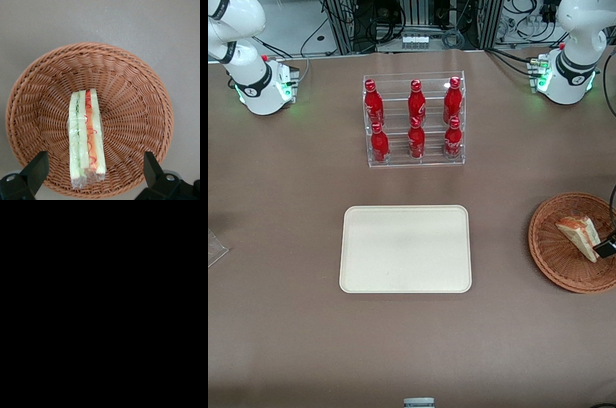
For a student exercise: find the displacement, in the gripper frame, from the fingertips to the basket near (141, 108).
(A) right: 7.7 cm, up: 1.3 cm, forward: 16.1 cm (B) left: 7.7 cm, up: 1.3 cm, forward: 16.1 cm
(A)
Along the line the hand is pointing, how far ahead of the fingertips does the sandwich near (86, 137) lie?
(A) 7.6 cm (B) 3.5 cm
(A)
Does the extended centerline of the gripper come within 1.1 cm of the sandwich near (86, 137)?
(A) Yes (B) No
(B)
